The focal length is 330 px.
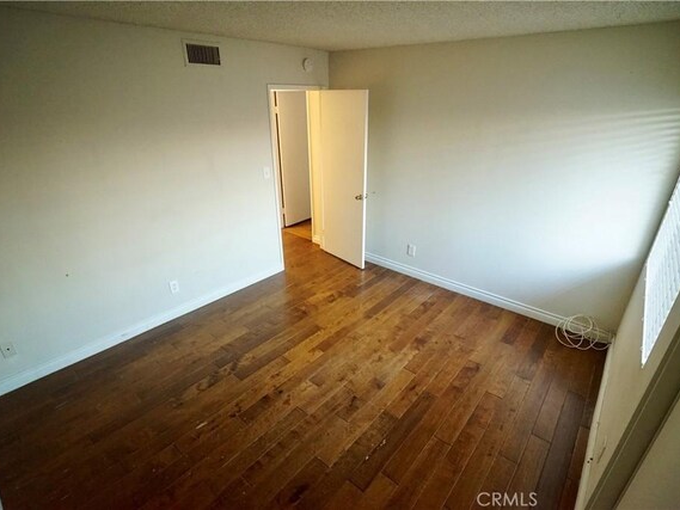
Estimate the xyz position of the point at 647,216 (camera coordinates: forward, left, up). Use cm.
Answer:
(225, -215, 27)

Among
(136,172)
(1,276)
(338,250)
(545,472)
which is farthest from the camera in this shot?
(338,250)

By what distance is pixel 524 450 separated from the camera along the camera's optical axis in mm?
1874

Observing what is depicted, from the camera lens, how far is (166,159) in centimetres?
271

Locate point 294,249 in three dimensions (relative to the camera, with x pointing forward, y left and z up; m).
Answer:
(4.61, 0.61, 0.08)

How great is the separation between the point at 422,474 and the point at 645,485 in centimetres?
103

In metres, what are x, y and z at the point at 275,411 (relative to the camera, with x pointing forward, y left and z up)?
(2.16, 0.41, -1.00)

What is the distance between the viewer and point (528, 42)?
243 cm

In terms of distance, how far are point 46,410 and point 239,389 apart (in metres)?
1.20

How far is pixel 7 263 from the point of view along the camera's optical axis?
2.18 m

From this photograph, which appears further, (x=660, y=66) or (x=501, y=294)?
(x=501, y=294)

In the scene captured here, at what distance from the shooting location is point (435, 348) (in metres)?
2.69

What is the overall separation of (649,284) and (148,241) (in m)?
3.47

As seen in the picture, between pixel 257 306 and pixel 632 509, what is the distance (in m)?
2.87

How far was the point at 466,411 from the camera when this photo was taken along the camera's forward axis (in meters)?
2.13

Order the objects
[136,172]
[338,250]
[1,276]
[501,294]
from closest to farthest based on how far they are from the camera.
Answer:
[1,276], [136,172], [501,294], [338,250]

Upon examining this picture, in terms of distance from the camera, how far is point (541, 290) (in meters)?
2.93

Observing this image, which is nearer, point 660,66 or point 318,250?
point 660,66

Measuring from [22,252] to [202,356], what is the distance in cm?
133

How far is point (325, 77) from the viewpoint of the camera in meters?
3.74

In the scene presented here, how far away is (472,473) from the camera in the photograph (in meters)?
1.76

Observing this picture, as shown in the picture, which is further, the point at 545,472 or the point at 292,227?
the point at 292,227

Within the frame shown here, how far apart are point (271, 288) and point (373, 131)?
2020 mm
